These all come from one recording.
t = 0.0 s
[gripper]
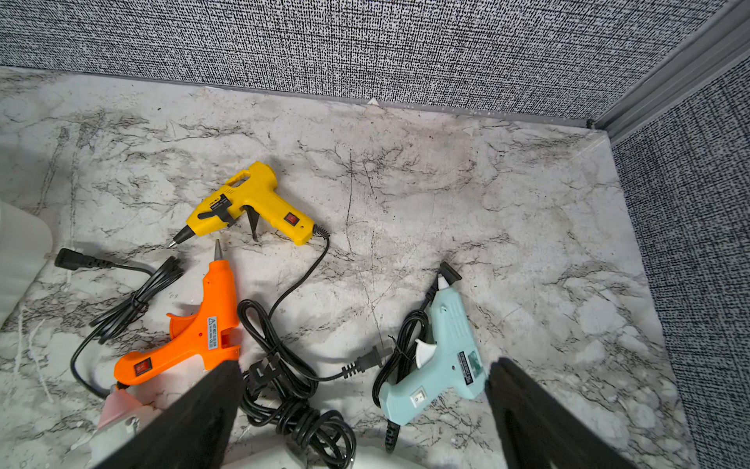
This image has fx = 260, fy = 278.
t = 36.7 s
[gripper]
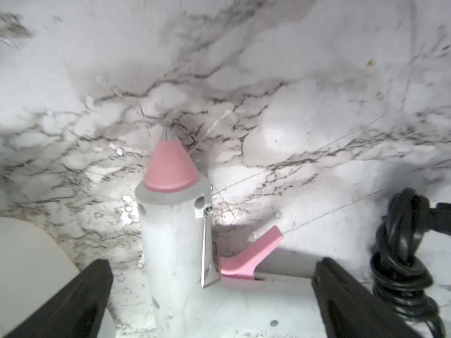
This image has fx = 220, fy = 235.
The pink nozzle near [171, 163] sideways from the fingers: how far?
2.3 centimeters left
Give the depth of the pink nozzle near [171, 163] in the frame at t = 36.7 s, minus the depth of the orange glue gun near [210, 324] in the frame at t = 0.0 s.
-15.3 centimeters
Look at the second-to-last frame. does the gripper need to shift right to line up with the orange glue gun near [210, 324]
No
